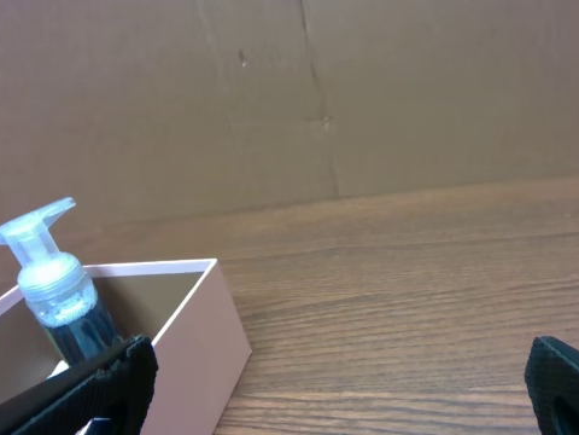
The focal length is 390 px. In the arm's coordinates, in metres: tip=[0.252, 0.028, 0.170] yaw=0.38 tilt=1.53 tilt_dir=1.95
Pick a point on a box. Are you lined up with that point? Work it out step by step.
Box: pixel (16, 363)
Where the gripper would land if lowered vertically: below the image
Gap right in the image ≈ -0.302 m
Gap up in the image ≈ 0.170 m
Image right, in the arm's axes = (cos(yaw), sin(yaw)) = (cos(0.38), sin(0.38)) = (0.929, 0.371)
Image up, in the arm's axes = (-sin(yaw), cos(yaw)) = (-0.371, 0.929)
Move = gap right × image right + gap up × image up = -0.302 × (0.929, 0.371) + 0.170 × (-0.371, 0.929) = (-0.344, 0.046) m
Goal = tip + move = (0.252, 0.028) + (-0.344, 0.046) = (-0.092, 0.074) m
Distance to move = √((-0.344)² + 0.046²) = 0.347 m
Lined up (within 0.02 m)? 0.347 ≥ 0.02, so no
